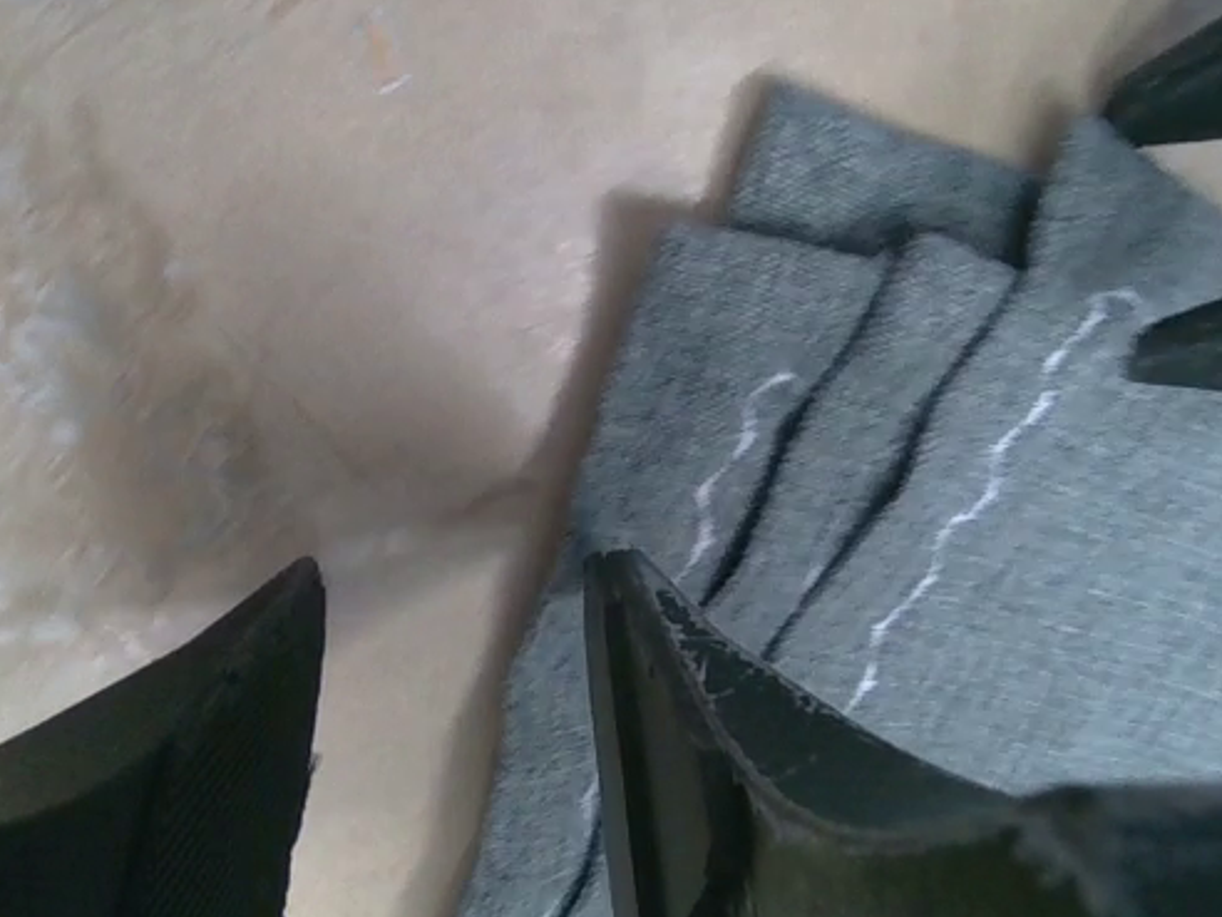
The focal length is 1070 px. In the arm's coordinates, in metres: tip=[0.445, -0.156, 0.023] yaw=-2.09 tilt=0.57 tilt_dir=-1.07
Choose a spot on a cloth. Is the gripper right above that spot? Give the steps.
Cloth: pixel (1106, 580)
Going straight down, the gripper lands at: (455, 544)
Offset right in the picture: about 0.124 m
Offset up in the picture: about -0.025 m
Picture right, in the arm's axes = (cos(yaw), sin(yaw)) = (cos(-2.09), sin(-2.09)) = (-0.496, -0.868)
Picture up, in the arm's axes = (-sin(yaw), cos(yaw)) = (0.868, -0.496)
Move = offset right * picture right + offset up * picture up = 0.124 * (-0.496, -0.868) + (-0.025) * (0.868, -0.496) = (-0.083, -0.095) m
Target = tip + move = (0.445, -0.156) + (-0.083, -0.095) = (0.362, -0.251) m
Distance to move = sqrt((-0.083)^2 + (-0.095)^2) = 0.126 m
Lined up (within 0.02 m)? 0.126 >= 0.02, so no
